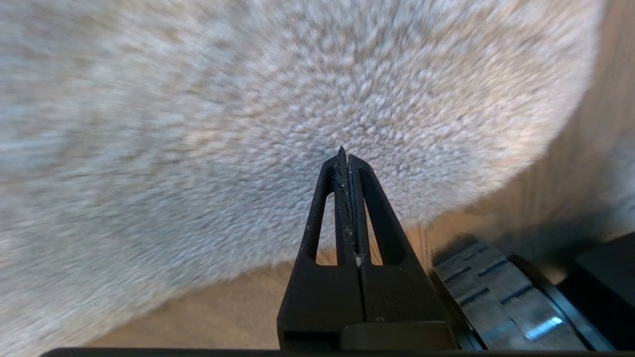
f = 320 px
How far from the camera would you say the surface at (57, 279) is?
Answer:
~165 millimeters
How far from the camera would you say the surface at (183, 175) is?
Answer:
~149 millimeters
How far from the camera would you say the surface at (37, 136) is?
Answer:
~120 millimeters
